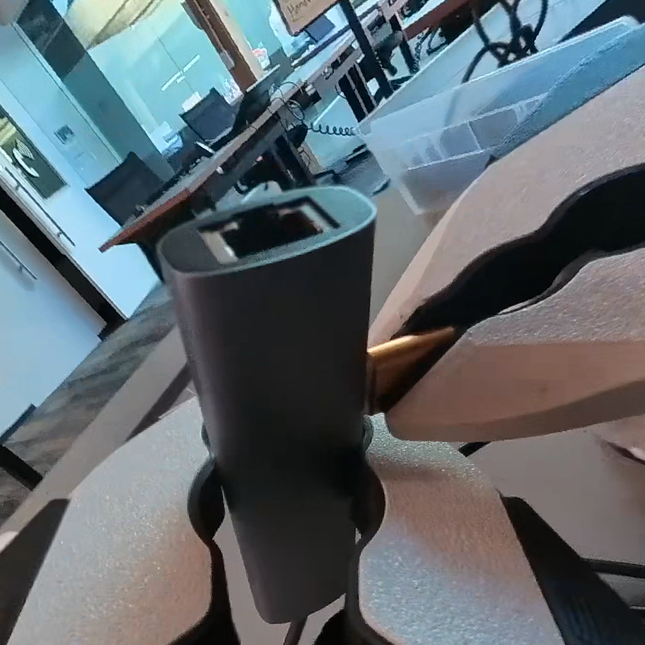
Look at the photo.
point 288,419 camera range - 9 cm
depth reading for point 464,164 - 49 cm
point 171,208 behind point 289,381 (depth) - 234 cm
depth of point 182,312 - 8 cm
point 515,139 camera distance - 13 cm
sensor-to-point 570,405 distance - 9 cm
dist point 289,381 to point 464,164 - 44 cm
